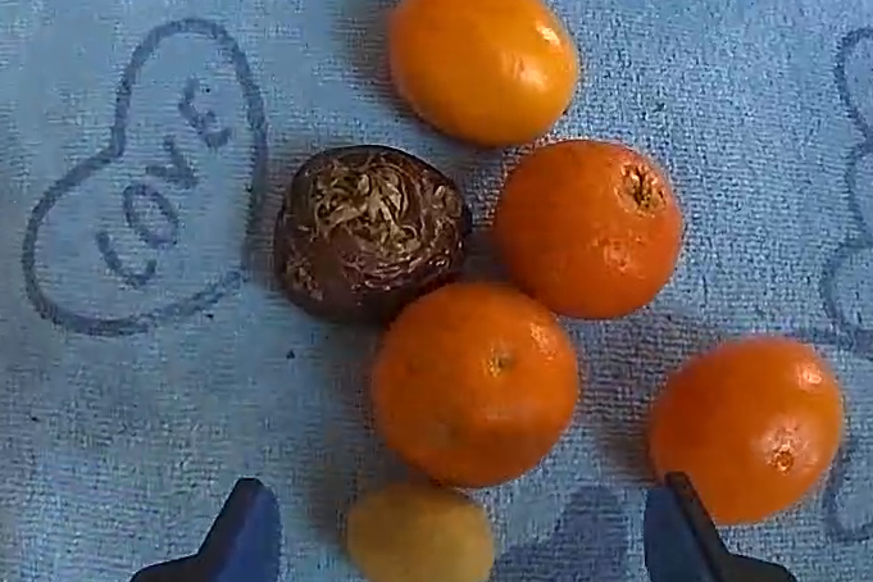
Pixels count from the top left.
Between the small yellow-brown fruit at pixel (419,544) and the dark wrinkled fruit at pixel (368,233), the tinier object in reality is the small yellow-brown fruit.
Relative to the dark wrinkled fruit at pixel (368,233), the small yellow-brown fruit at pixel (419,544) is, in the camera's directions, 11 mm to the right, 58 mm down and 15 mm back.
